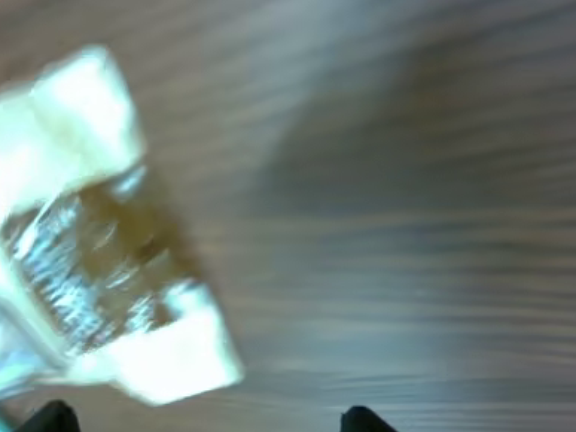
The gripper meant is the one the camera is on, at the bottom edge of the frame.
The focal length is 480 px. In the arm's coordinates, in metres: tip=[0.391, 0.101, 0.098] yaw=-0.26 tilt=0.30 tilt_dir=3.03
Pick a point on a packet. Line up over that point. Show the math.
Packet: pixel (2, 277)
Spot straight below the gripper: (303, 222)
Offset right in the picture ≈ -0.121 m
Offset up in the picture ≈ -0.028 m
Picture right, in the arm's axes = (cos(yaw), sin(yaw)) = (cos(-0.26), sin(-0.26)) = (0.966, -0.257)
Picture up, in the arm's axes = (-sin(yaw), cos(yaw)) = (0.257, 0.966)
Move = offset right * picture right + offset up * picture up = -0.121 * (0.966, -0.257) + (-0.028) * (0.257, 0.966) = (-0.124, 0.004) m
Target = tip + move = (0.391, 0.101) + (-0.124, 0.004) = (0.267, 0.105) m
Distance to move = sqrt((-0.124)^2 + 0.004^2) = 0.124 m
Lined up before moving (within 0.02 m)? 0.124 >= 0.02, so no
